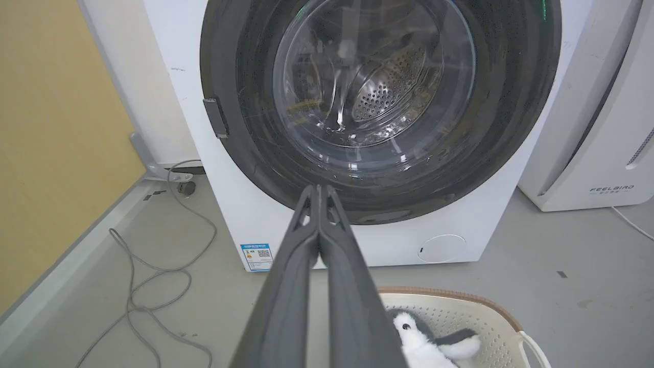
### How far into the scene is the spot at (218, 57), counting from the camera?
33 cm or so.

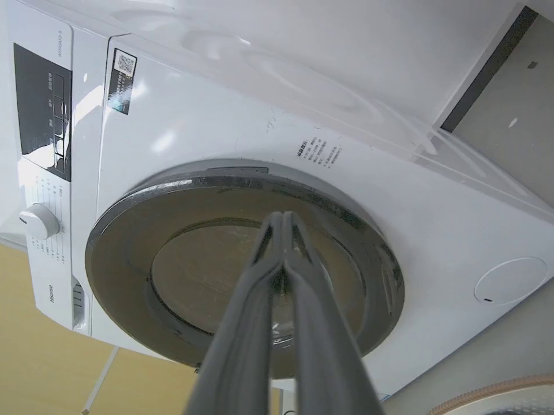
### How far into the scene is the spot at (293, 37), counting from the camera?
70 cm or so.

